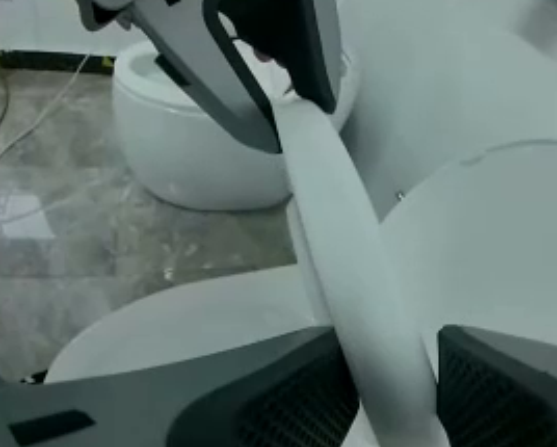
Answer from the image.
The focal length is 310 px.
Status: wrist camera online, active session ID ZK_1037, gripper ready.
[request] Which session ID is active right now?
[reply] The active session ID is ZK_1037.
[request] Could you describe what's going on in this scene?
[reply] Grey and black grippers are holding a white, curved piece that looks like a toilet seat or lid. Another rounded white toilet-like fixture stands behind it. The floor is shiny and stone-patterned, and a thin pale cable runs along it at the left.
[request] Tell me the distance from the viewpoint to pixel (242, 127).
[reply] 14.8 centimetres
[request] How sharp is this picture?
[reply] Rather soft and slightly blurry
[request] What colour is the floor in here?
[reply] The floor is a mottled grey-brown.
